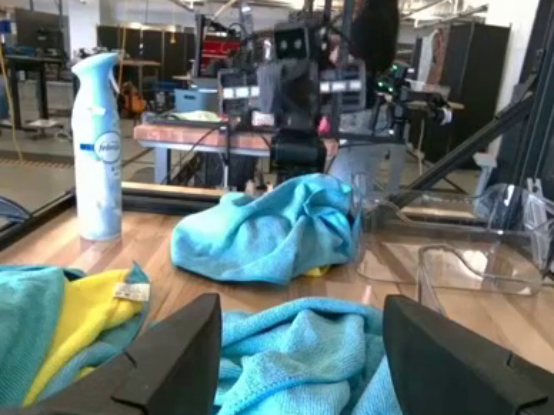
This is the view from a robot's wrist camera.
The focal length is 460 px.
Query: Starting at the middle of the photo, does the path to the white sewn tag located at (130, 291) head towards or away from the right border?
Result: away from
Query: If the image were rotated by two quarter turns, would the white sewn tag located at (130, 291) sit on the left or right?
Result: right
